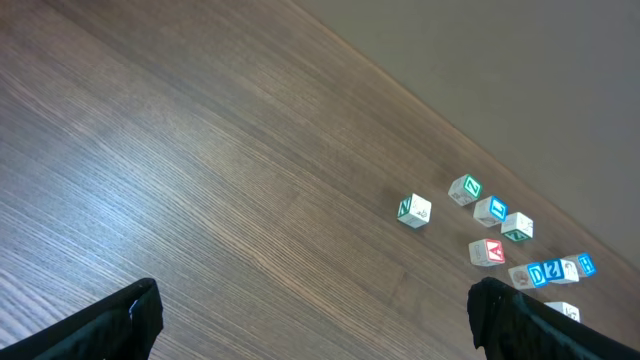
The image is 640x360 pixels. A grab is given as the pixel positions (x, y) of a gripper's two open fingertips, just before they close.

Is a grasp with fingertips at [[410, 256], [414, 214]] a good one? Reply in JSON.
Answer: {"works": false, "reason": "finger_hits_object"}

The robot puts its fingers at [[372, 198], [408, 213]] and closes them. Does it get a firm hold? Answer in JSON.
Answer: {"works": false, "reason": "finger_hits_object"}

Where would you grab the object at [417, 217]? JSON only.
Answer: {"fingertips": [[402, 233], [412, 192]]}

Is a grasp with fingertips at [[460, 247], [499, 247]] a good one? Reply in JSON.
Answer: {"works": true}

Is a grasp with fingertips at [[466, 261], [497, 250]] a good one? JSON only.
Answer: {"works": true}

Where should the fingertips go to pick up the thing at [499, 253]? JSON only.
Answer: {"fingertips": [[473, 230], [496, 276]]}

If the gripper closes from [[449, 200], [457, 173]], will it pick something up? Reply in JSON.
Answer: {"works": true}

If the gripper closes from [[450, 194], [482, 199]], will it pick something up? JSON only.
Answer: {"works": false, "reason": "blocked"}

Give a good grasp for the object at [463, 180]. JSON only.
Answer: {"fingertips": [[456, 169], [467, 217]]}

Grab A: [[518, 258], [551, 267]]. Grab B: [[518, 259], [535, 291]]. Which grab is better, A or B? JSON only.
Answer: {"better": "B", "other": "slips"}

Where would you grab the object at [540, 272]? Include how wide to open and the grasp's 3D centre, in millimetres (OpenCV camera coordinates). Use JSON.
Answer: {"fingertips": [[520, 254], [525, 302]], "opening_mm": 69, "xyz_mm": [289, 139, 463]}

